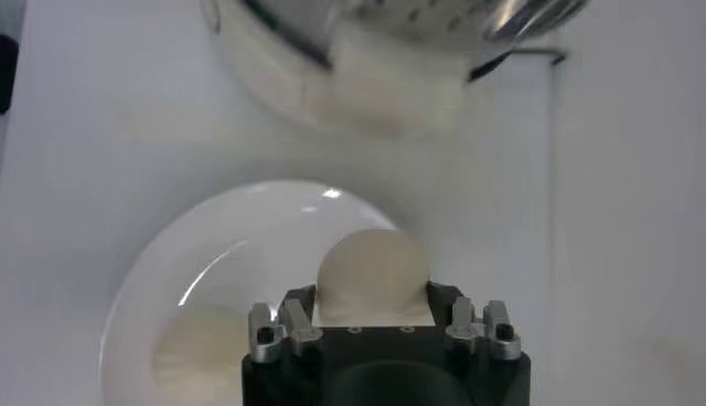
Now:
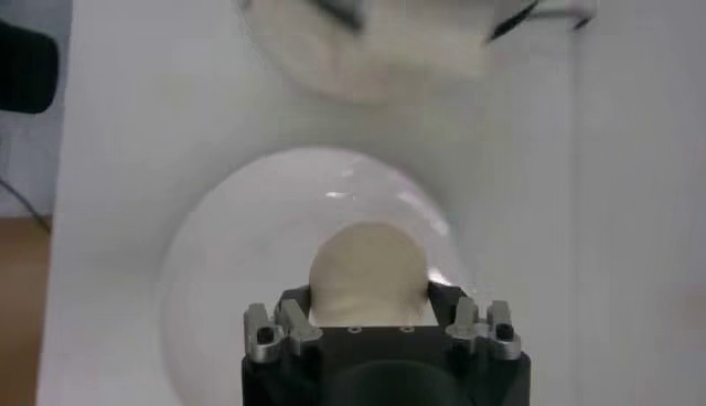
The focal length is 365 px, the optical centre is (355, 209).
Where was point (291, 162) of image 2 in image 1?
[258, 195]
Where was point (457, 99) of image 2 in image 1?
[434, 132]
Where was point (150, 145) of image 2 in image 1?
[104, 171]
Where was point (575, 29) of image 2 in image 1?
[552, 65]
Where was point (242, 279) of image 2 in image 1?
[200, 319]
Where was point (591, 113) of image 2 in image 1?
[565, 149]
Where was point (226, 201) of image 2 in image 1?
[186, 235]
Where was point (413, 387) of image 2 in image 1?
on the gripper
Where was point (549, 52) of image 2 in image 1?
[526, 87]
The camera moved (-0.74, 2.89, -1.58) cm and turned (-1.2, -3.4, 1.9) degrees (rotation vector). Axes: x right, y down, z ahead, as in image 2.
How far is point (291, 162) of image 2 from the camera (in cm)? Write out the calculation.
Match in image 1: (258, 195)
Lens distortion: small
Without the rotation = (258, 195) rotated by (1.2, 3.4, -1.9) degrees = (280, 190)
Disparity in y = 190 - 162 = 28 px
Pixels from centre = 190 - 209 = -19 px
Depth = (focal length * move down - pixels from centre * move ahead) / disparity = (365 * 2.89 - (-19) * (-1.58)) / 28 = (1054.85 - 30.02) / 28 = 1024.83 / 28 = 36.6 cm
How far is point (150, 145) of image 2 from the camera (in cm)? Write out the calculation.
Match in image 1: (104, 171)
Lens distortion: small
Without the rotation = (104, 171) rotated by (1.2, 3.4, -1.9) degrees = (133, 173)
Disparity in y = 173 - 145 = 28 px
Pixels from centre = 173 - 209 = -36 px
Depth = (focal length * move down - pixels from centre * move ahead) / disparity = (365 * 2.89 - (-36) * (-1.58)) / 28 = (1054.85 - 56.88) / 28 = 997.97 / 28 = 35.6 cm
